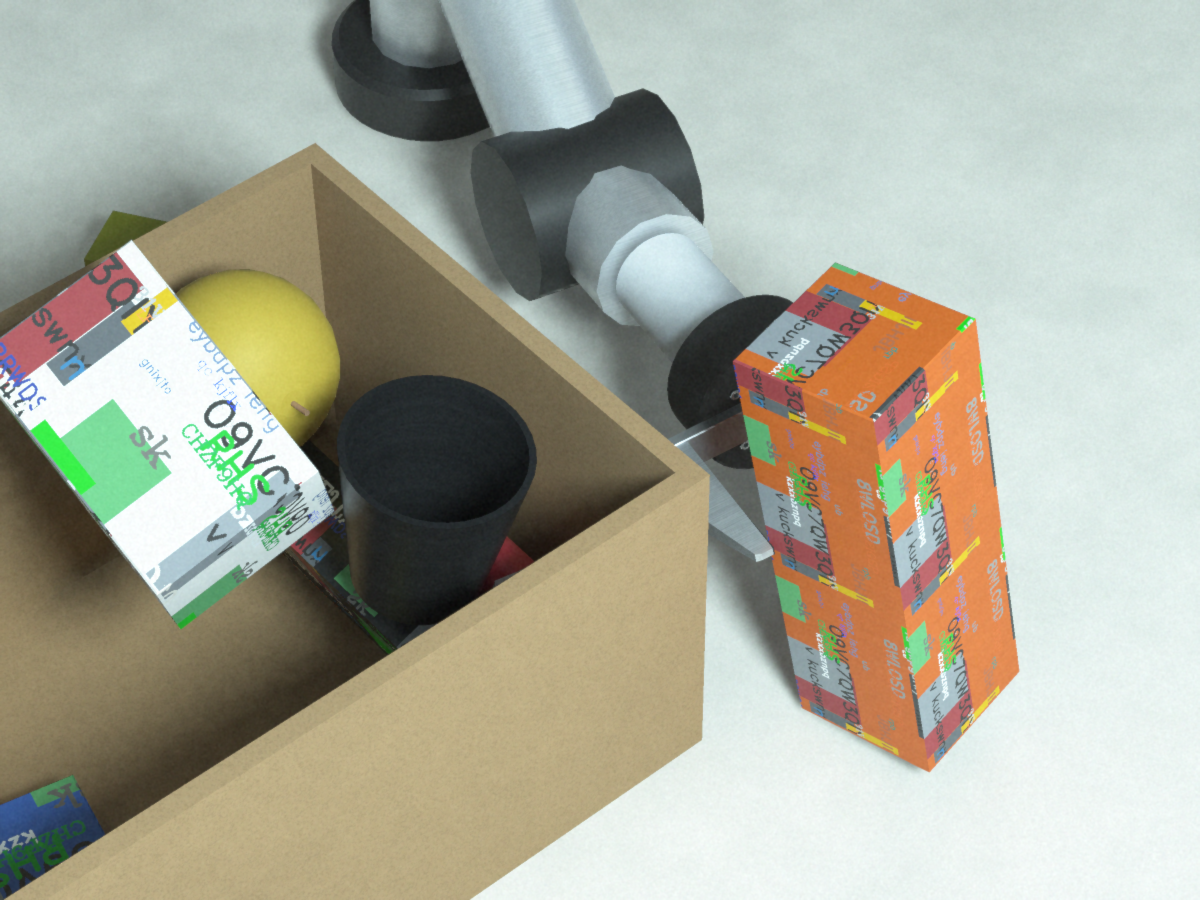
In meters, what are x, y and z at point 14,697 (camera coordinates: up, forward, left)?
(-0.109, 1.373, 0.257)

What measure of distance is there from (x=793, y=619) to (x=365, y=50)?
18.05 inches

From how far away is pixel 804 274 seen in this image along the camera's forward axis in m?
1.557

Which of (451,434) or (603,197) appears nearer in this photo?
(451,434)

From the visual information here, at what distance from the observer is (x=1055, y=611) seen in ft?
4.615

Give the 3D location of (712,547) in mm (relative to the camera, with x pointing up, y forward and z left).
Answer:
(-45, 1434, -52)

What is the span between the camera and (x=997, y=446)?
1476 millimetres

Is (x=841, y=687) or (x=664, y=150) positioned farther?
(x=664, y=150)

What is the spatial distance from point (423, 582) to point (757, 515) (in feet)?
0.817

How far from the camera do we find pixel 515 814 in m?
1.286

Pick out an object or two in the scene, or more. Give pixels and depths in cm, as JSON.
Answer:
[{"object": "cup", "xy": [431, 477], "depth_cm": 129.1}]

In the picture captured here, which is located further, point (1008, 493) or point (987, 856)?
point (1008, 493)

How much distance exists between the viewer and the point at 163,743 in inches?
53.35

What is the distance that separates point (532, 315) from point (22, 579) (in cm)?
29.4

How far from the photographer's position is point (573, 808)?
1316 millimetres

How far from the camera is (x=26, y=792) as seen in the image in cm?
133.8

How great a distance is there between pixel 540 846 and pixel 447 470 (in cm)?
16.5

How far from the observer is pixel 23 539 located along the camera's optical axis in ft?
4.519
